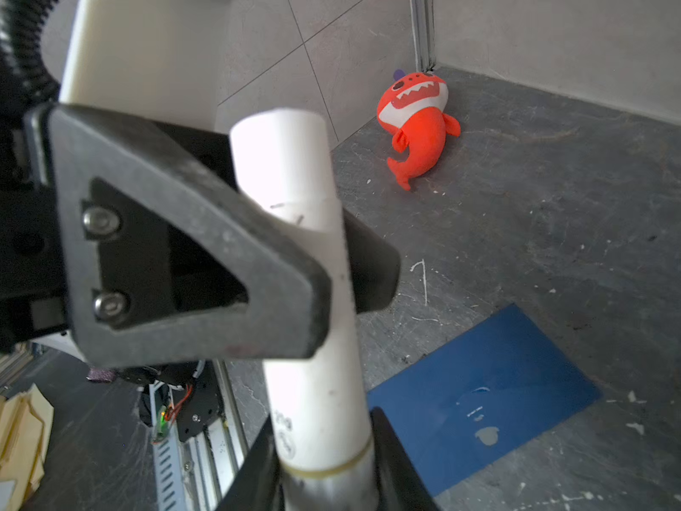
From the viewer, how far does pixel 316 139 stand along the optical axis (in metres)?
0.061

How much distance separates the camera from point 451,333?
1.180 ft

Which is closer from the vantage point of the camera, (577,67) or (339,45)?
(577,67)

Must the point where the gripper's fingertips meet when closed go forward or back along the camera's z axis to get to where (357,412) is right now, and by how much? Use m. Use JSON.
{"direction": "back", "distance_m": 0.028}

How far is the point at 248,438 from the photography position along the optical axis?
14.53 inches

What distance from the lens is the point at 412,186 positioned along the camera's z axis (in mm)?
512

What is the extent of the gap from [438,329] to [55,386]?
714 millimetres

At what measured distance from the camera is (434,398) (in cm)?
32.6

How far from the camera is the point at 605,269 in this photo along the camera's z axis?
34.3 centimetres

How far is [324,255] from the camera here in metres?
0.061

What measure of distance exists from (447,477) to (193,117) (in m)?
0.352

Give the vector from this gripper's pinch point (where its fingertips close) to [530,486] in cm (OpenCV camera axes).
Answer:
(17.8, 14.6, 17.3)

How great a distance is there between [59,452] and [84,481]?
92 millimetres

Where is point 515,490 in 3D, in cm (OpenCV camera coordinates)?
(16.0, 20.2, 26.9)

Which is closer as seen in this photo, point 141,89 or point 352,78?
point 141,89

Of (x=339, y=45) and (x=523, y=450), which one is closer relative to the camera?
(x=523, y=450)

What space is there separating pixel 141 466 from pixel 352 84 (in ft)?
2.573

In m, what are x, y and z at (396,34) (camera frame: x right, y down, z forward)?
(0.129, -0.482, 0.673)

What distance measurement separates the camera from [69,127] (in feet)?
0.209

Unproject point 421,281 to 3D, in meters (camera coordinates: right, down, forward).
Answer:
(0.113, 0.035, 0.410)

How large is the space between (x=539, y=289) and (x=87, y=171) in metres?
0.420

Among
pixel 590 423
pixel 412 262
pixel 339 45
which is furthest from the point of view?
pixel 339 45

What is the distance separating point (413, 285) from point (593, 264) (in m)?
0.208

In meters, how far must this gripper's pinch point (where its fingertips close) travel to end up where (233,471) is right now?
0.355

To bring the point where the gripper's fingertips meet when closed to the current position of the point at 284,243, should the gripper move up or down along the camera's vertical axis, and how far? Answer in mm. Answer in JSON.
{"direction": "up", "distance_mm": 53}

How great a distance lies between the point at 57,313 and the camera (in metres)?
0.088

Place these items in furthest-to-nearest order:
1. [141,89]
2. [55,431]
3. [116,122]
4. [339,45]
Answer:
[339,45] → [55,431] → [141,89] → [116,122]
